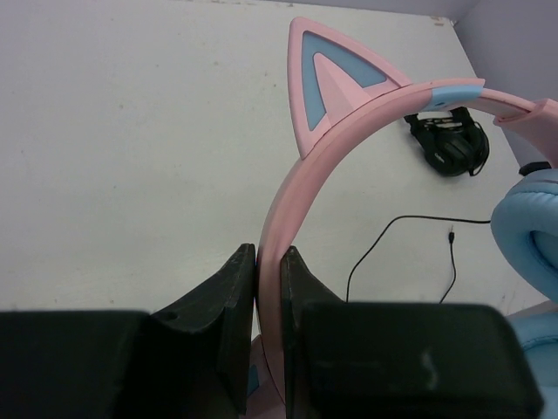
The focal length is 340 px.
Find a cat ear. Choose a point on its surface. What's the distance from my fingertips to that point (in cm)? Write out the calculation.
Where the fingertips would meet: pixel (267, 251), depth ≈ 14.9 cm
Cat ear: pixel (336, 74), depth ≈ 12.9 cm
Ahead = object depth - fingertip depth = 12.9 - 14.9 = -2.0 cm
Right of the fingertips ≈ 2.7 cm
Down from the fingertips ≈ -7.0 cm
Straight-line distance = √(ahead² + right² + down²) = √((-2.0)² + 2.7² + (-7.0)²) = 7.8 cm
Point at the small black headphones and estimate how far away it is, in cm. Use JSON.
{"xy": [454, 141], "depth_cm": 60.8}
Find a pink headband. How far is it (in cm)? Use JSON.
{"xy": [357, 109], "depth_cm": 12.9}
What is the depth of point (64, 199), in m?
0.440
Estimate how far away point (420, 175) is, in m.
0.645
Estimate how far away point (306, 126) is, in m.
0.128
